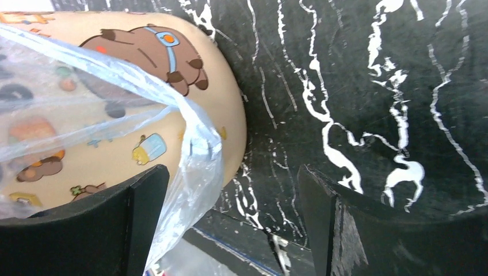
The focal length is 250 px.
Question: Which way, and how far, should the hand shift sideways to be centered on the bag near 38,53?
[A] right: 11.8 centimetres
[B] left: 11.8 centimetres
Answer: B

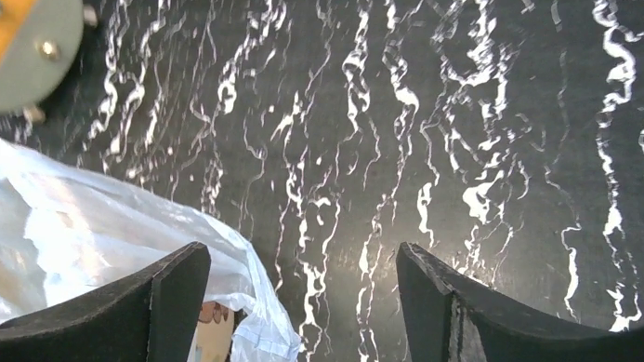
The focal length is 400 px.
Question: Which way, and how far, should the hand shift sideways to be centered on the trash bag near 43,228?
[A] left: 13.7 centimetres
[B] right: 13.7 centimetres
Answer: A

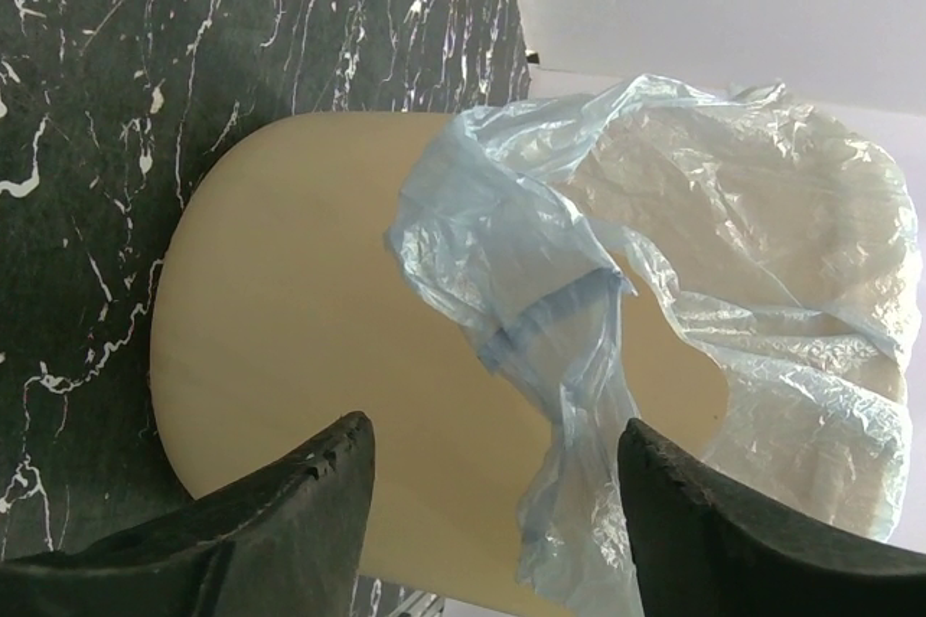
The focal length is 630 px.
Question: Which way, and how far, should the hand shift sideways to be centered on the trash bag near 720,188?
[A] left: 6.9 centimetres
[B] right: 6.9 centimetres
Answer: B

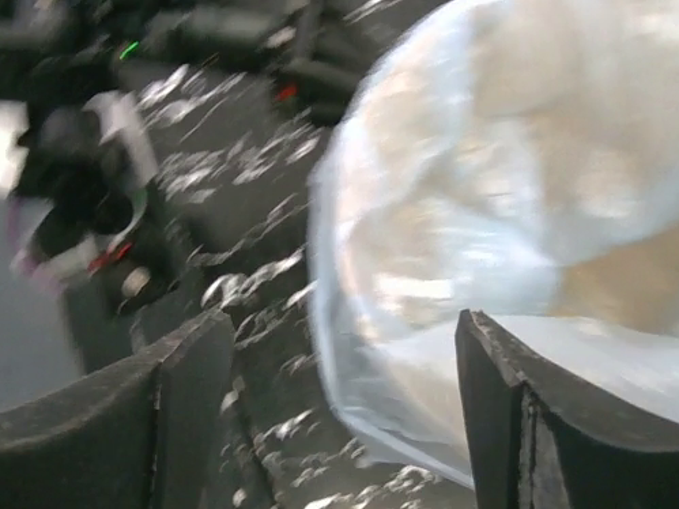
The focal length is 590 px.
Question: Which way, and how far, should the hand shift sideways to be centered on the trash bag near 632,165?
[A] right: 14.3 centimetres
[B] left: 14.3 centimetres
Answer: A

